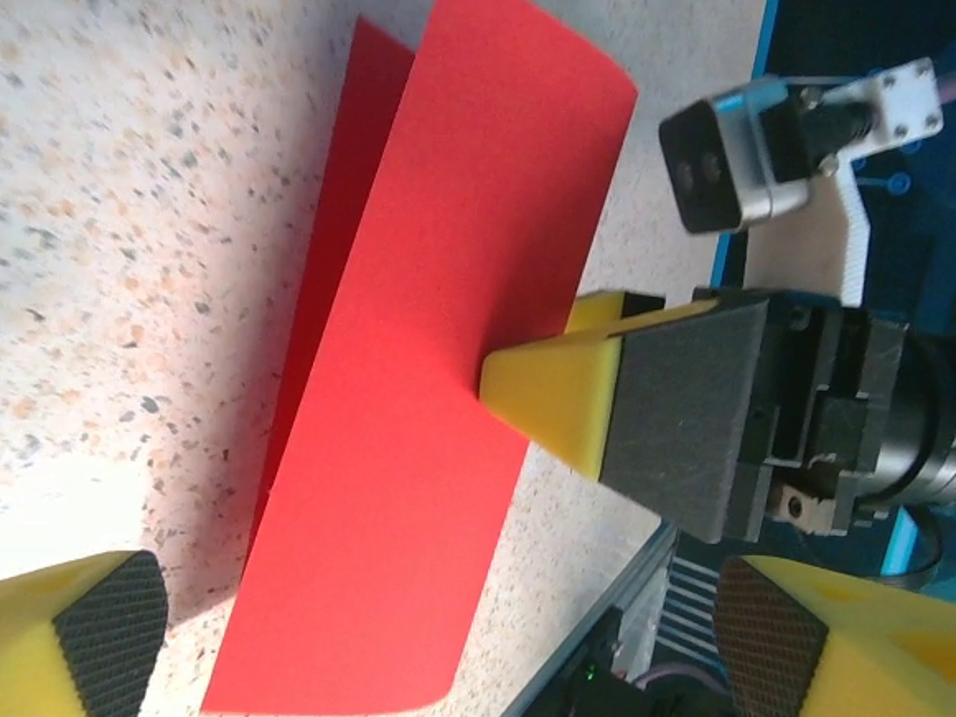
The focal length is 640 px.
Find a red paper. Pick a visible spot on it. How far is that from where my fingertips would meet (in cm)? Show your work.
Where the fingertips would meet: pixel (437, 584), depth ≈ 9.3 cm
Red paper: pixel (365, 579), depth ≈ 17.3 cm
Ahead = object depth - fingertip depth = 17.3 - 9.3 = 8.0 cm
Right of the fingertips ≈ -1.8 cm
Down from the fingertips ≈ 2.8 cm
Straight-line distance = √(ahead² + right² + down²) = √(8.0² + (-1.8)² + 2.8²) = 8.7 cm
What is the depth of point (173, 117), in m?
0.142
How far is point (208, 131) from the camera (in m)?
0.149
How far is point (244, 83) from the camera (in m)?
0.154
